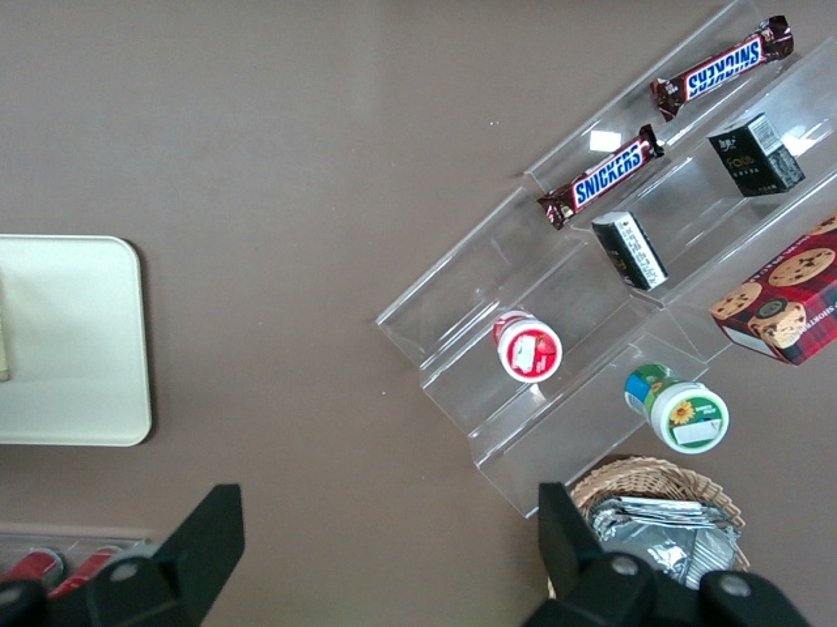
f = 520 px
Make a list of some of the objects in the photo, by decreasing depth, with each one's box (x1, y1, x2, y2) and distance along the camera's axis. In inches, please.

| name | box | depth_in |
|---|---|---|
| wicker basket | [572, 457, 751, 571] | 24.5 |
| chocolate bar | [538, 124, 664, 230] | 20.1 |
| white jar red label | [493, 310, 562, 383] | 16.0 |
| white jar green label | [625, 364, 728, 453] | 14.7 |

